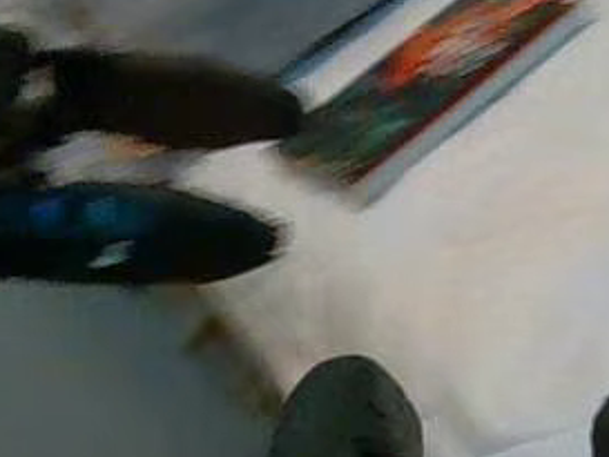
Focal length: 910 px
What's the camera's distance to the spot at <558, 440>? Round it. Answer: 0.34 m or so.
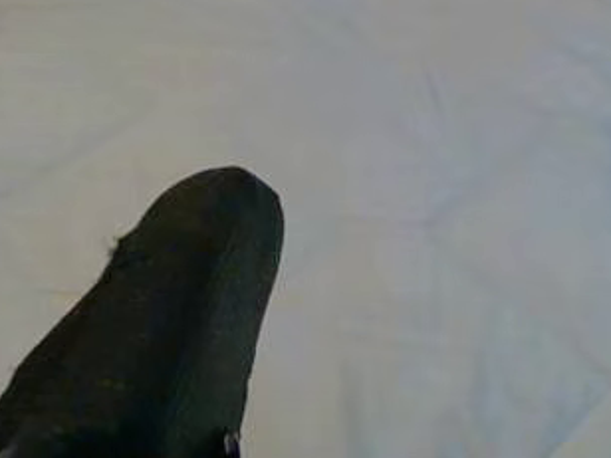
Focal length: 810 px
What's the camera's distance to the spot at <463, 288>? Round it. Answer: 0.32 m or so.
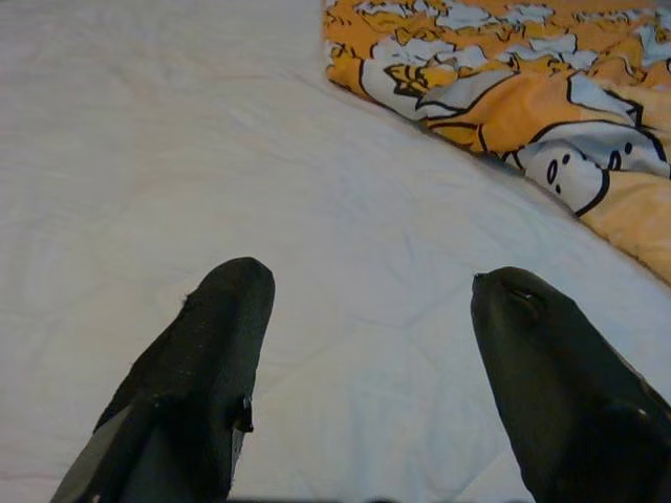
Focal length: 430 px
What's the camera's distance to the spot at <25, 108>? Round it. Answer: 0.54 m or so.
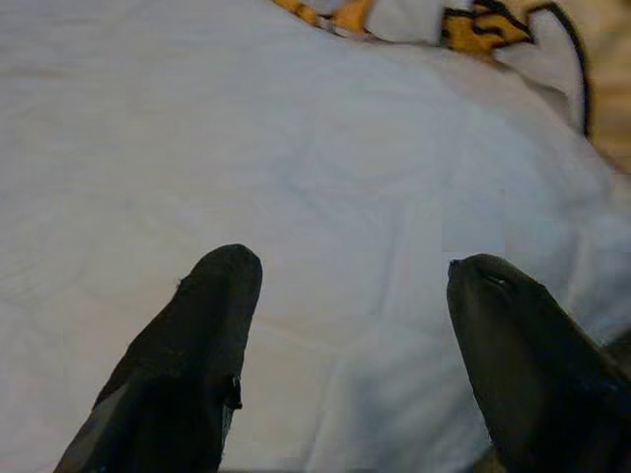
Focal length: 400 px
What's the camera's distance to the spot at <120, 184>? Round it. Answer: 0.37 m or so.
